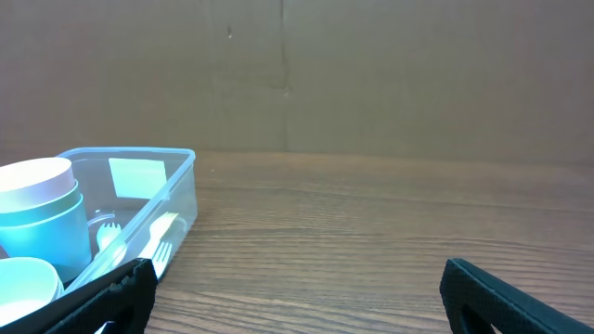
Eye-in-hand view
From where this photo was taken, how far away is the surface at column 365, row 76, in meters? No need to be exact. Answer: About 0.56 meters.
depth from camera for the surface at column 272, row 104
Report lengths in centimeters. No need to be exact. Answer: About 60 centimeters.
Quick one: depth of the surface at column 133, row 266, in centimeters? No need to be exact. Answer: About 8 centimeters.
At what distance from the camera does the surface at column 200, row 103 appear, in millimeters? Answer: About 621 millimeters.
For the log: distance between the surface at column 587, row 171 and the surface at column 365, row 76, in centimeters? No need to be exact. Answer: About 44 centimeters.
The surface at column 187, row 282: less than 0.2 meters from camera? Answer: No.
